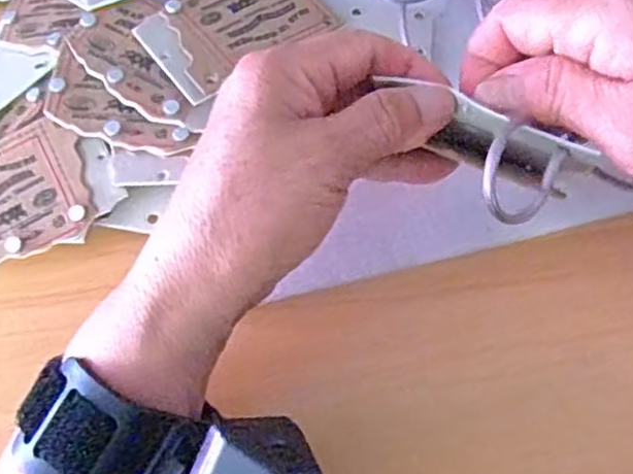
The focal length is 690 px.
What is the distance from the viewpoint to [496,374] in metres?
0.288

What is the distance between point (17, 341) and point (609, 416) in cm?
25.4

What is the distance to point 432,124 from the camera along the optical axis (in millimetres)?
243

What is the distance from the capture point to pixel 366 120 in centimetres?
22.8

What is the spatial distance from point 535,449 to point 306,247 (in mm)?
137

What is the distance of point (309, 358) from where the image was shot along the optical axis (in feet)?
0.956

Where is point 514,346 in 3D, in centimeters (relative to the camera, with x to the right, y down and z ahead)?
(8.4, 4.6, 28.9)

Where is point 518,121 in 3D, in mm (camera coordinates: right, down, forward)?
(70, -40, 237)

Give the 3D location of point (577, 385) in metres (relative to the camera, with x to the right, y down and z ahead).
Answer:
(0.109, 0.062, 0.286)

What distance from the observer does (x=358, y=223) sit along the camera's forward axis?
11.65 inches

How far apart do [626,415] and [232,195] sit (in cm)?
18.9

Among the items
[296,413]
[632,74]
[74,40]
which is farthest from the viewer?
[74,40]

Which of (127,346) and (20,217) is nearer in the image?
(127,346)

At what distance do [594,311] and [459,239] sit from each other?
6.5 cm

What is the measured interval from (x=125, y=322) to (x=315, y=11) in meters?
0.181

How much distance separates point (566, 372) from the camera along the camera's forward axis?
28.7 centimetres

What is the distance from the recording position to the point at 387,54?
24.6cm

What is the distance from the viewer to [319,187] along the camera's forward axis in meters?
0.220

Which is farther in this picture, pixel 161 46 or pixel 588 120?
pixel 161 46

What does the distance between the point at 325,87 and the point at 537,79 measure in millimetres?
72

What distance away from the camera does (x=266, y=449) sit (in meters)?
0.207

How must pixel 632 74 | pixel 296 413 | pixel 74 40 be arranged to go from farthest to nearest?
pixel 74 40 → pixel 296 413 → pixel 632 74
